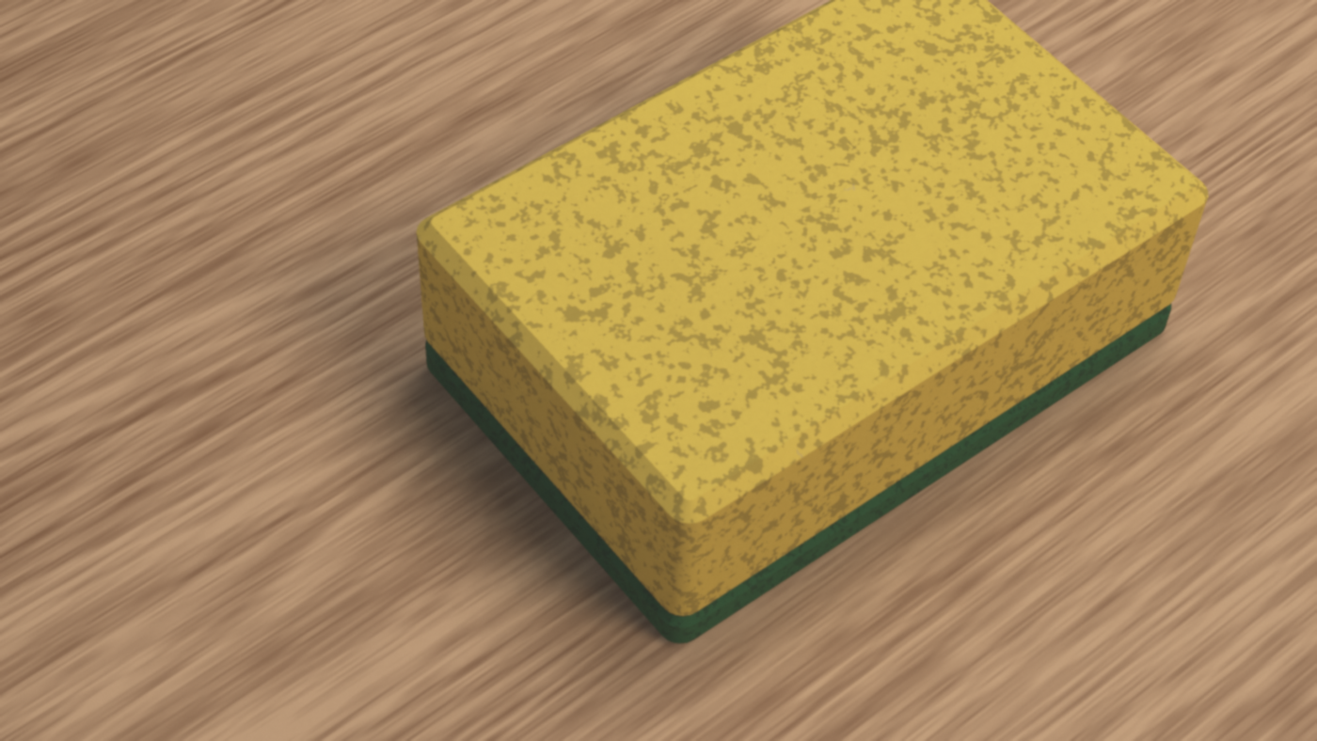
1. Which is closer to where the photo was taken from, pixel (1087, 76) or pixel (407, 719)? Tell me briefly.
Pixel (407, 719) sits closer.
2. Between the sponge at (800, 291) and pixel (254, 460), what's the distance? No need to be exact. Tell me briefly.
Straight line: 79 millimetres.
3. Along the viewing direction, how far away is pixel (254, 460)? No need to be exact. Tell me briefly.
Approximately 323 millimetres.
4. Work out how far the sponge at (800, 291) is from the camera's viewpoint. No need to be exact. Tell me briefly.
I'd estimate 304 millimetres.
